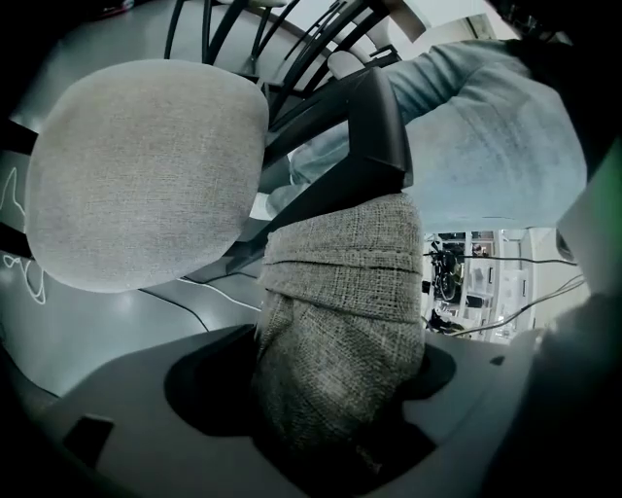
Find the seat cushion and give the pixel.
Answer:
(146, 175)

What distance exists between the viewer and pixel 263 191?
0.600 m

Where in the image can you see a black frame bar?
(365,135)

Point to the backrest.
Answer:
[340,320]
